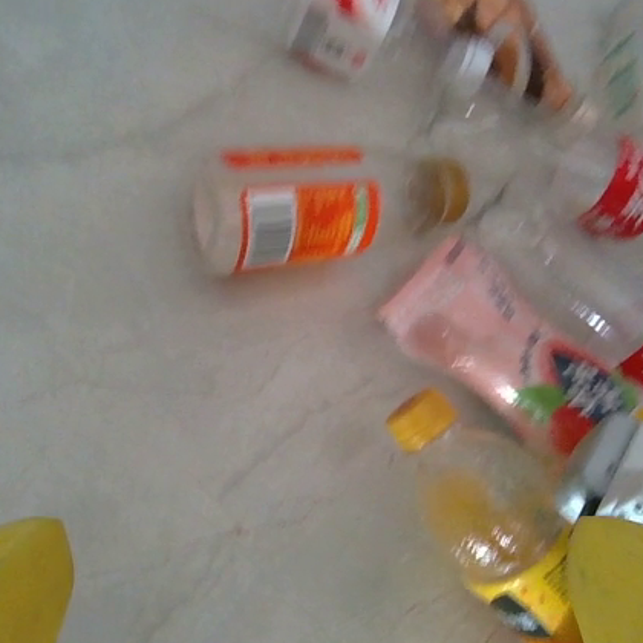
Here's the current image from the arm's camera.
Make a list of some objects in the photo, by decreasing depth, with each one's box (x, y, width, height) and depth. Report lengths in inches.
1. pink pouch: [378, 237, 265, 219], 11.6 in
2. bottle with orange label: [193, 145, 308, 131], 10.5 in

